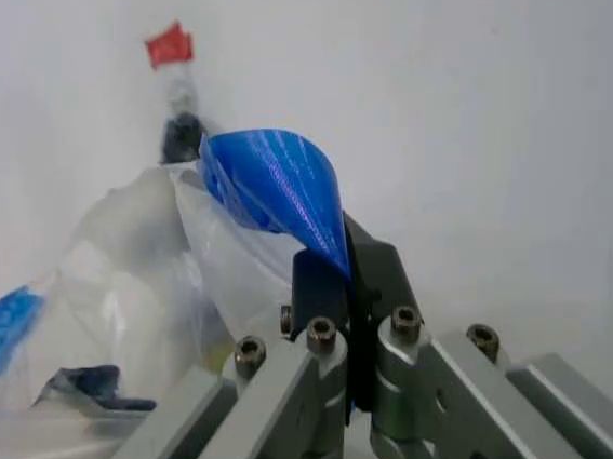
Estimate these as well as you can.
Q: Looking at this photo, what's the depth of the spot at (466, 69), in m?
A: 0.321m.
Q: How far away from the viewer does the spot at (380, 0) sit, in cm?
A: 32.9cm.
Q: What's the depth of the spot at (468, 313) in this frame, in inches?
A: 14.3in.
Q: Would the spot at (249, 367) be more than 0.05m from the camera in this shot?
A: Yes.
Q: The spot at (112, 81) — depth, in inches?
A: 16.8in.
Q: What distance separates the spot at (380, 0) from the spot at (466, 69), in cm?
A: 9.3cm.
